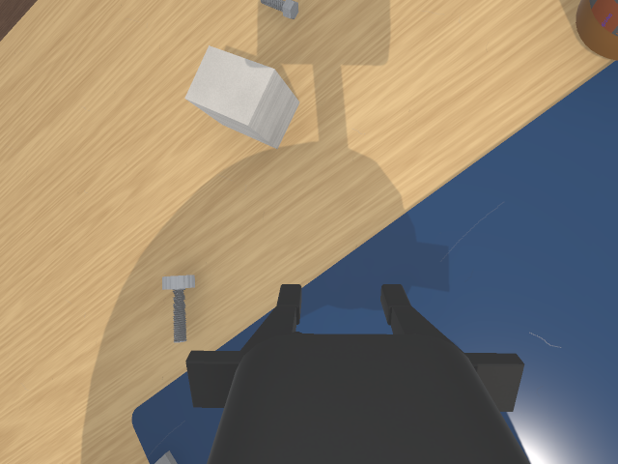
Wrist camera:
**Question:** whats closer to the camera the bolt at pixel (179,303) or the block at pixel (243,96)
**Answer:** The block

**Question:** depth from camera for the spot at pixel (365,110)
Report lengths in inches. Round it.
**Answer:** 8 in

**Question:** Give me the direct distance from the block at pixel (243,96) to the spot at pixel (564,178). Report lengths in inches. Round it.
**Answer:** 6 in

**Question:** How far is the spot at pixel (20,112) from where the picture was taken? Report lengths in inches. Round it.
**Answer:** 12 in

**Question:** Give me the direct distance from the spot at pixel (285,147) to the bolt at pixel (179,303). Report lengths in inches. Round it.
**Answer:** 5 in

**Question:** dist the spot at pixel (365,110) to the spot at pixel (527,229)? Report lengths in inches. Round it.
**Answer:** 4 in

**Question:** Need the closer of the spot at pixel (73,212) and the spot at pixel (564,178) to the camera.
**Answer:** The spot at pixel (564,178)

